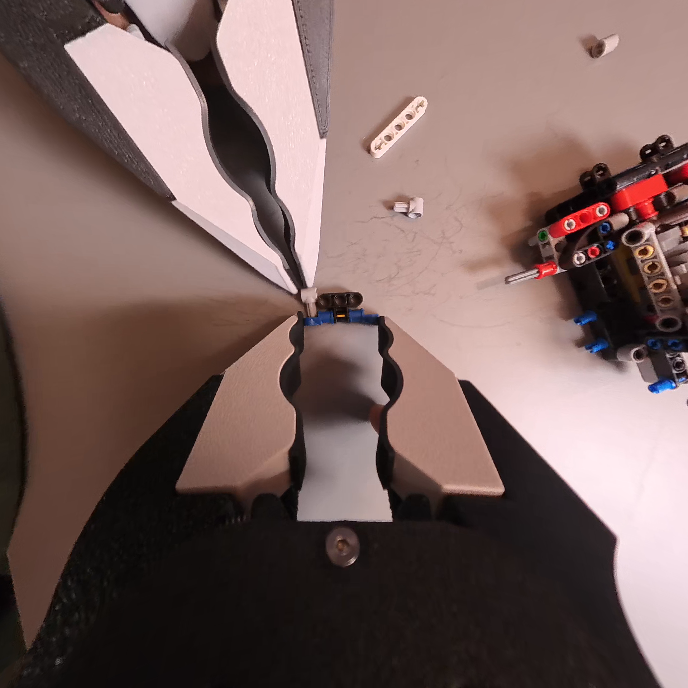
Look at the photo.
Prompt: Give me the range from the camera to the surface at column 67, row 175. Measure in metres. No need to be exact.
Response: It's roughly 0.15 metres from the lens.

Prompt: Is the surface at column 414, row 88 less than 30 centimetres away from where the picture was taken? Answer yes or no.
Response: yes

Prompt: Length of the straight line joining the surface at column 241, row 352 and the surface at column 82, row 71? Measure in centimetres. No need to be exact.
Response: About 11 centimetres apart.

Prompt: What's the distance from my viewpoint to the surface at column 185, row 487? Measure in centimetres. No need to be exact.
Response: The depth is 6 centimetres.

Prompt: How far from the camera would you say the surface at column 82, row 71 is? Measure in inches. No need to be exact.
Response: I'd say 3 inches.

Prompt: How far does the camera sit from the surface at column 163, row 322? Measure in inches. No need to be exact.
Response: The surface at column 163, row 322 sits about 6 inches away.

